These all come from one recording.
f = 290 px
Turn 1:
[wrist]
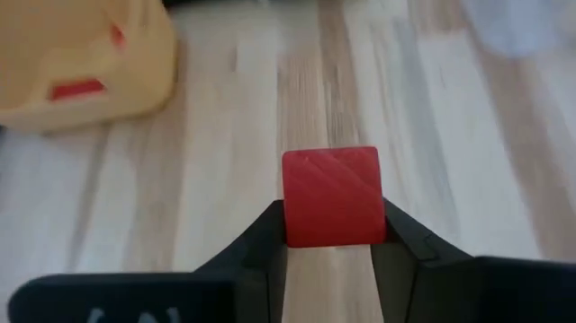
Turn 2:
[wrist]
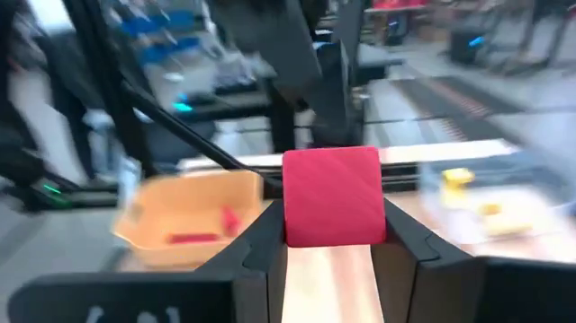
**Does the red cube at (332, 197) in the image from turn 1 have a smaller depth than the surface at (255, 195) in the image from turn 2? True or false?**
True.

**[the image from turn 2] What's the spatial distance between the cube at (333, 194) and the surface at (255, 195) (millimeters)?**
About 430 mm.

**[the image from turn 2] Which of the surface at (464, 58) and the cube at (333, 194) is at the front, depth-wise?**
The cube at (333, 194).

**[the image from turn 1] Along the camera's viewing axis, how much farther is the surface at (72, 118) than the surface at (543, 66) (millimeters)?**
About 61 mm.

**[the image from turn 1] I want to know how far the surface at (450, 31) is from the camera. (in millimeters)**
About 259 mm.

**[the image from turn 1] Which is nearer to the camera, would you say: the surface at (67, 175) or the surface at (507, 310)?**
The surface at (507, 310).

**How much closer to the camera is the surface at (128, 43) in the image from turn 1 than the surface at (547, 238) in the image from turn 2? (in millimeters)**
197 mm.

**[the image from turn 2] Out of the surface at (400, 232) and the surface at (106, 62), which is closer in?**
The surface at (400, 232).

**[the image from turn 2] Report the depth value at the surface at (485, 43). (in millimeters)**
About 4253 mm.

